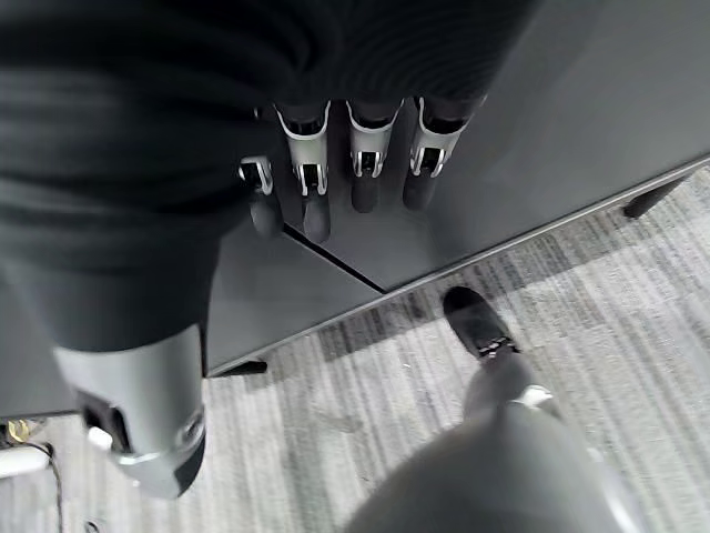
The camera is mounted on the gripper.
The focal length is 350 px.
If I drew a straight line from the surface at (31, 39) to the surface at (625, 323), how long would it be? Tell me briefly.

Roughly 637 millimetres.

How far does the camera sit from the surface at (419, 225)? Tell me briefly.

About 235 millimetres from the camera.

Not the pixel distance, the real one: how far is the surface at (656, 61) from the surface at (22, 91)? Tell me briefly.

Approximately 237 millimetres.

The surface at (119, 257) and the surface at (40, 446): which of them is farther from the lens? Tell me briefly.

Probably the surface at (40, 446).

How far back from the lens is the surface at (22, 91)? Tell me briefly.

Close to 41 millimetres.

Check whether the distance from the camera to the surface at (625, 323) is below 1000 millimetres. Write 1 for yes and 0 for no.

1

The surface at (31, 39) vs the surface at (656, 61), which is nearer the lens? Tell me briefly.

The surface at (31, 39), I think.

